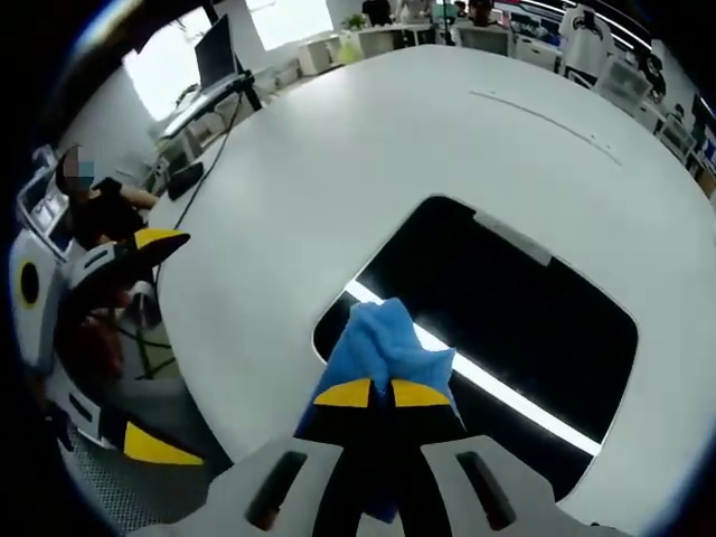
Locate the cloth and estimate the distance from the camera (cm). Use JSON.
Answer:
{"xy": [380, 341], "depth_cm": 11.8}

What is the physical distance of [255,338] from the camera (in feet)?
0.557

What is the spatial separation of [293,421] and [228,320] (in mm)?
106

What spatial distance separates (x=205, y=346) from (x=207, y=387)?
4.0 cm

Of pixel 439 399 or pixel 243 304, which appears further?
pixel 243 304

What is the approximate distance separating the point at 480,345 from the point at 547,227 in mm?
126

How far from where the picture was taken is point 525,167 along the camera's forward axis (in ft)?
0.651

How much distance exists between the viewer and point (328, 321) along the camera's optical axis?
0.159 m

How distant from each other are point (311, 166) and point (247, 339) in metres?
0.206

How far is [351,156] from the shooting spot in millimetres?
251

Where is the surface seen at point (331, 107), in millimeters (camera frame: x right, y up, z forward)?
(-68, 297, 343)

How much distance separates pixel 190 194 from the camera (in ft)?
1.068

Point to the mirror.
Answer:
[503, 308]

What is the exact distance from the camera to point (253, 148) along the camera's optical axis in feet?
1.091

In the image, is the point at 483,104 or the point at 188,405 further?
the point at 483,104

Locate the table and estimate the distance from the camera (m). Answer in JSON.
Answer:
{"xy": [336, 168], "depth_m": 0.245}

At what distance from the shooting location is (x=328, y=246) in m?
0.195

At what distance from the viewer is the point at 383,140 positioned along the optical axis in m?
0.255

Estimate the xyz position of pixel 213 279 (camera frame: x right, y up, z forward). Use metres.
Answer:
(-0.165, -0.006, 0.210)

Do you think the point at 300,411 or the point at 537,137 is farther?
the point at 537,137
